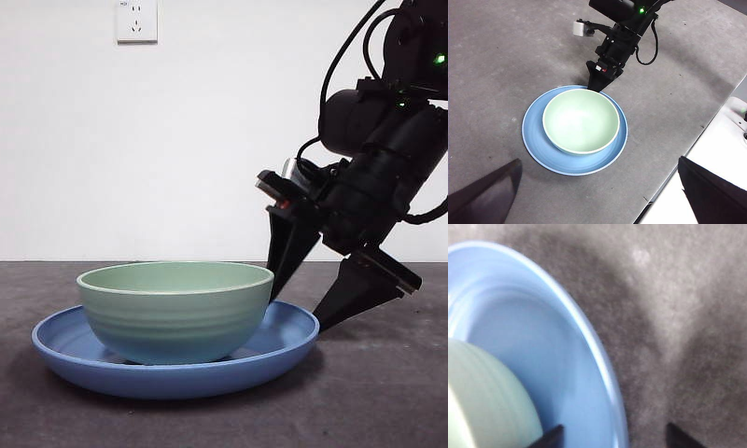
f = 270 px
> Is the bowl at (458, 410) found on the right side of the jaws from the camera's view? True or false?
False
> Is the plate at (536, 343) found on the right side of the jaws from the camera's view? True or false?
False
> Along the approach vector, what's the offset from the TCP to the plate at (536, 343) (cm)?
4.5 cm more.
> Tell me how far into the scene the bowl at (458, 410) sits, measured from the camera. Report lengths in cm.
I'd say 9.9 cm.
